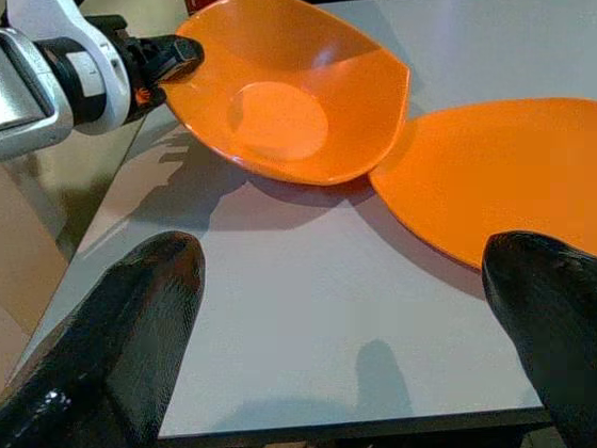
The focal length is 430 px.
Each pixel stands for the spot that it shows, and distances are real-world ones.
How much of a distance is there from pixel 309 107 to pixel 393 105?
7.9 cm

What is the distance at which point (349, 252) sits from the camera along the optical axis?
0.27m

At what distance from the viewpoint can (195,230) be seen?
11.82 inches

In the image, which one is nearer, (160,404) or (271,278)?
(160,404)

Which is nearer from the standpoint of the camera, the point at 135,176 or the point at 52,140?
the point at 52,140

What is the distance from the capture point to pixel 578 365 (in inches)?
2.74

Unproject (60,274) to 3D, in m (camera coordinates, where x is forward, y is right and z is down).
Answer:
(0.347, -0.187, 0.040)

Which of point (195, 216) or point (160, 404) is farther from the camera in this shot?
point (195, 216)

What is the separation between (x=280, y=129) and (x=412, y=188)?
0.406ft

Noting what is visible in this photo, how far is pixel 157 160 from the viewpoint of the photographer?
0.38 m

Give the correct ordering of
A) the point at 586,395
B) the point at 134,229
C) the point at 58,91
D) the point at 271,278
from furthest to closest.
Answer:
1. the point at 134,229
2. the point at 271,278
3. the point at 58,91
4. the point at 586,395

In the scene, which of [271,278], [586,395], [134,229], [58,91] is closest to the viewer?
[586,395]

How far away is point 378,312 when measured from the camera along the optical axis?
23.1cm

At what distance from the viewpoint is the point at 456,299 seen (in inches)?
9.15

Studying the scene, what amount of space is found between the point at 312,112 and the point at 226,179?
10.1cm

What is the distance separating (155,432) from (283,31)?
14.38 inches

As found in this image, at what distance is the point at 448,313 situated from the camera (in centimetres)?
22.7

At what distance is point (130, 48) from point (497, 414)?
279mm

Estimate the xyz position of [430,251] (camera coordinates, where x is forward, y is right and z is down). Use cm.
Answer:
(26.1, 8.0, 1.7)

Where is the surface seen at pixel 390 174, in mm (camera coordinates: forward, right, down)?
(312, 67, -36)

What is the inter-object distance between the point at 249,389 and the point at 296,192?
0.15 meters

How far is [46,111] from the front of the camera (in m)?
0.21

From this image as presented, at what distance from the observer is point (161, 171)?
0.37 metres
